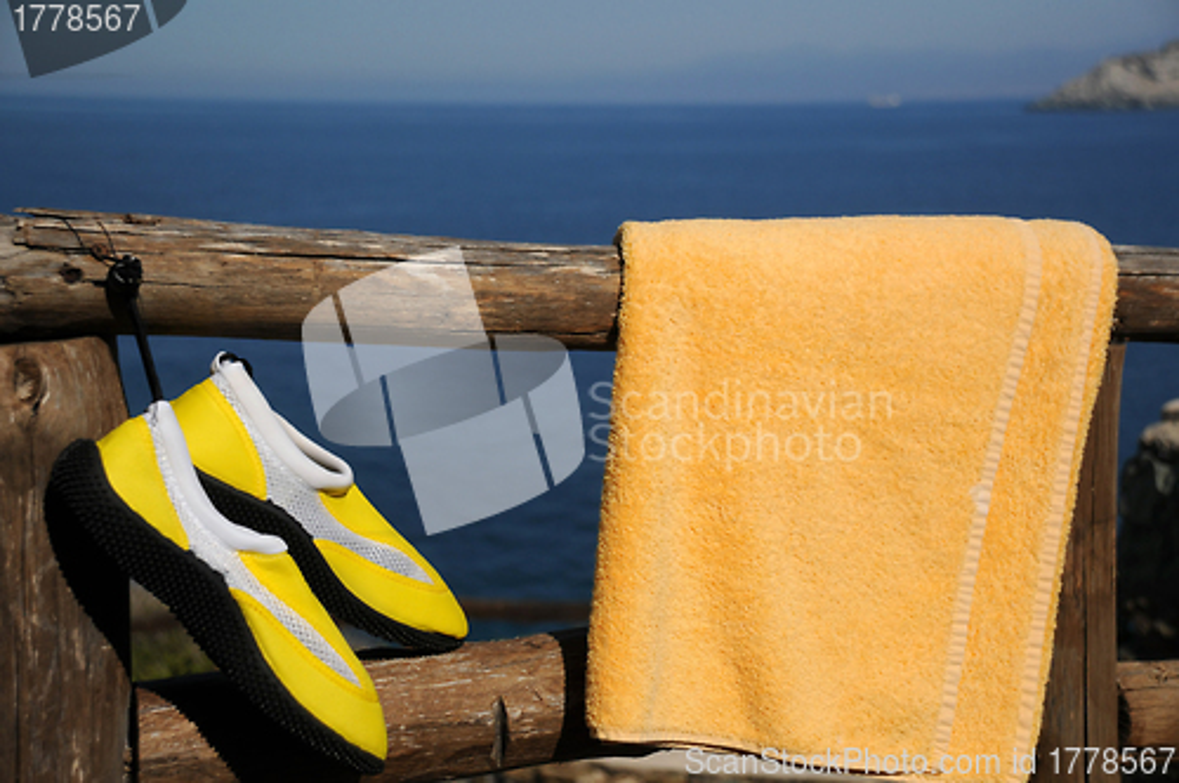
Q: Work out how long the yellow beach shoe at (220, 583) is. Report lengths in meters. No need to be exact. Answer in JSON.
A: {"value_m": 0.24}
Q: Distance of the black rubber sole at (319, 567) from the lens? Report lengths in meters. No need to be exact. Answer in JSON.
A: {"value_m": 0.77}
Q: How much distance separates the camera from the yellow beach shoe at (220, 583)? Report lengths in meters. No need to be exact. Answer in JSON.
A: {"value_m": 0.71}
